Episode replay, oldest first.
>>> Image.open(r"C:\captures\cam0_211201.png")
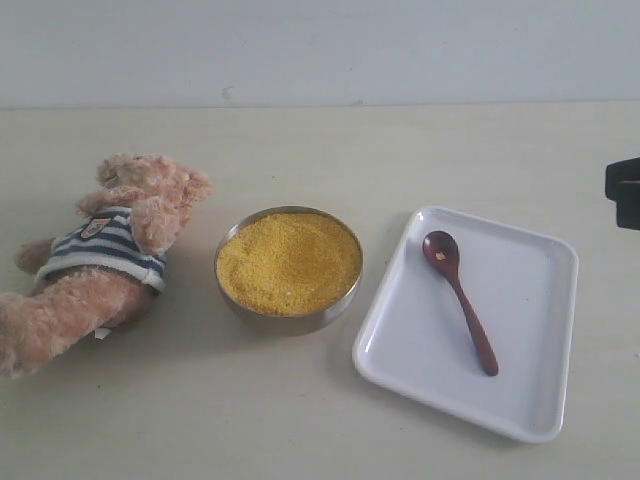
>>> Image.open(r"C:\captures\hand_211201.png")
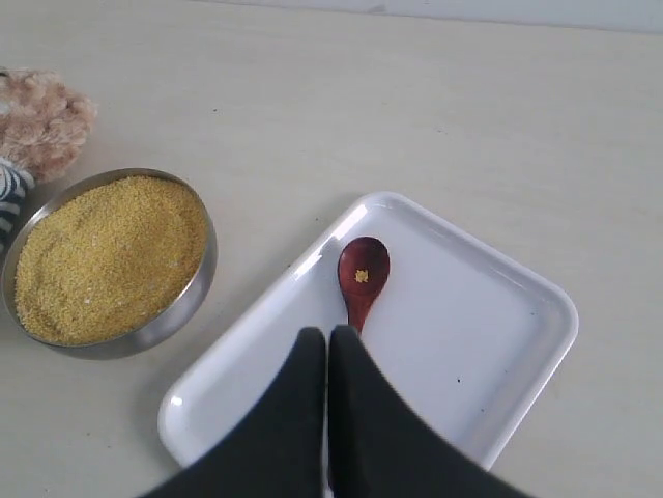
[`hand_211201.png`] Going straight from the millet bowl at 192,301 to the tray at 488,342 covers 8.5 inches.
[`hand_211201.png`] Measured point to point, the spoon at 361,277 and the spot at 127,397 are 7.8 inches apart.
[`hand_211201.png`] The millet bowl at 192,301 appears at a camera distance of 14.1 inches.
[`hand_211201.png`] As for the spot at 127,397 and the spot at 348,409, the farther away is the spot at 127,397.
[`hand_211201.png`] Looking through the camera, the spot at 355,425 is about 3.1 inches away.
